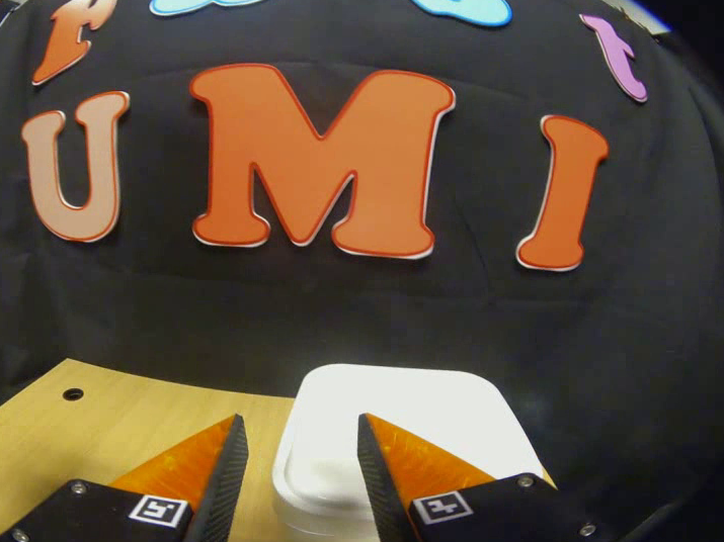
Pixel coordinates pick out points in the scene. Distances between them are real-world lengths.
Kindly provide the distance between the spot at (200, 320) and the spot at (64, 257).
33.6 cm.
How far off is the spot at (106, 449) from whoever took this picture?
36.8 cm.
Depth of the spot at (313, 145) from the viewer?
39.7 cm.
Now find how far the spot at (536, 315) is from the spot at (99, 264).
84.6 cm.
How far from the spot at (283, 339) is the spot at (106, 449)?
43.1 cm.
What is the depth value of the spot at (283, 339)?
55.2 cm.
the depth at the spot at (200, 320)?
52.3 cm.
